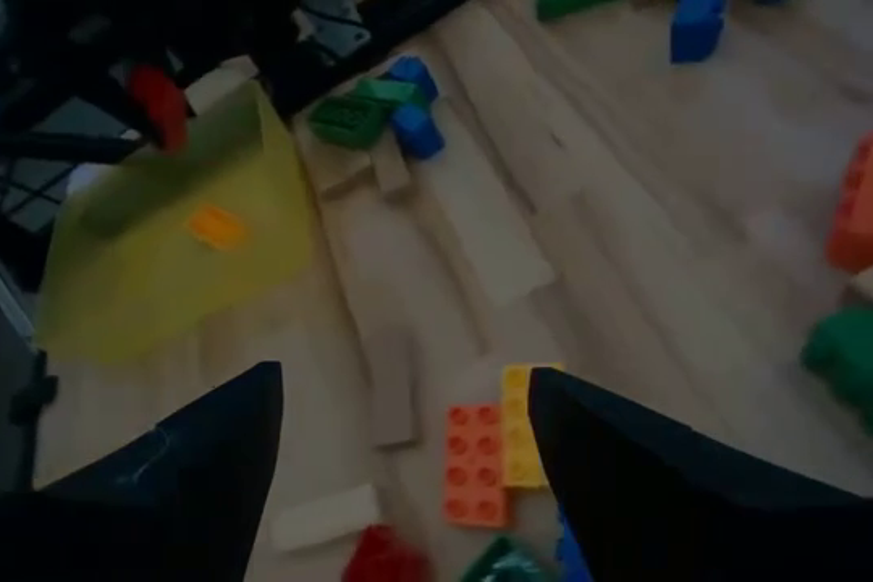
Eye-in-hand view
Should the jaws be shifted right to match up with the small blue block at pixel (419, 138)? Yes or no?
yes
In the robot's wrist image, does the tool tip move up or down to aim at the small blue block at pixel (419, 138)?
The answer is up.
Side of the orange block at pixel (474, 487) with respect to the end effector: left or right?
Right, judging by the image.
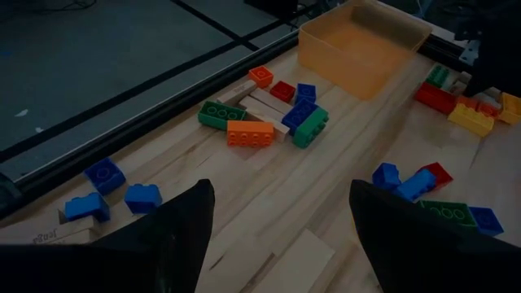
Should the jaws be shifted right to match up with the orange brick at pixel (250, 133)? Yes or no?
no
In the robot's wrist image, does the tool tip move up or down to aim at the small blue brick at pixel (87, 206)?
The answer is down.
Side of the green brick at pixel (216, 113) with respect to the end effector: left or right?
Left, judging by the image.
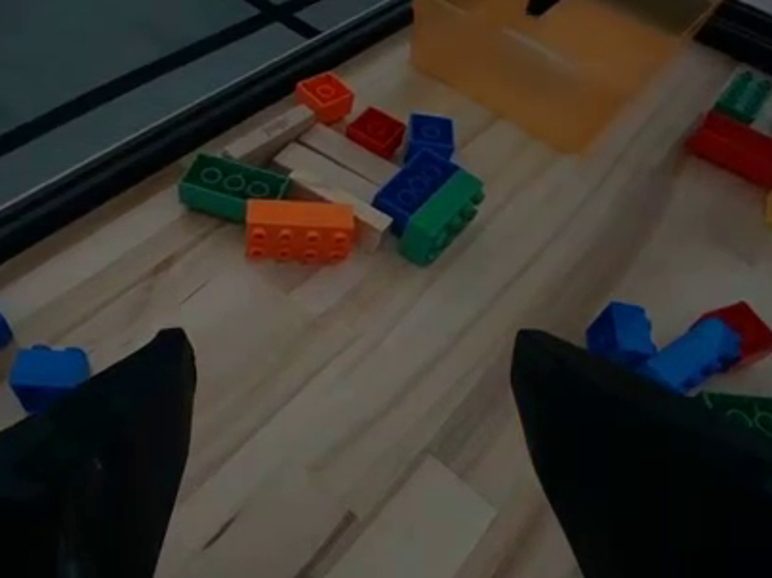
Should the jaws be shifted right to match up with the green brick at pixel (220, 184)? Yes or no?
no
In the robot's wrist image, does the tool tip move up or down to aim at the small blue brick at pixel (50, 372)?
The answer is down.
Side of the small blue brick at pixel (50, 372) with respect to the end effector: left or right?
Left, judging by the image.
